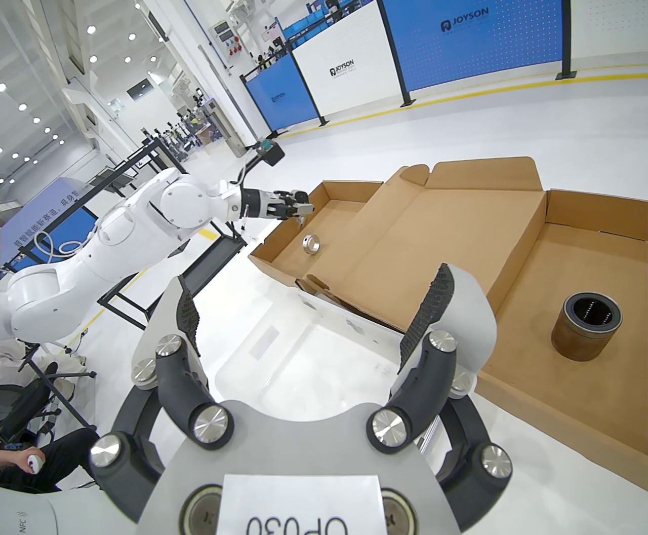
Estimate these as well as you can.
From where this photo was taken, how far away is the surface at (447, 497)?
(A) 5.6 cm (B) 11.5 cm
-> A
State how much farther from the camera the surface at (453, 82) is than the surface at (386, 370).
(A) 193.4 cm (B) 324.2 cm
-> A
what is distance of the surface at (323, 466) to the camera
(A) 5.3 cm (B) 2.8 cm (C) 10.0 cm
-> A
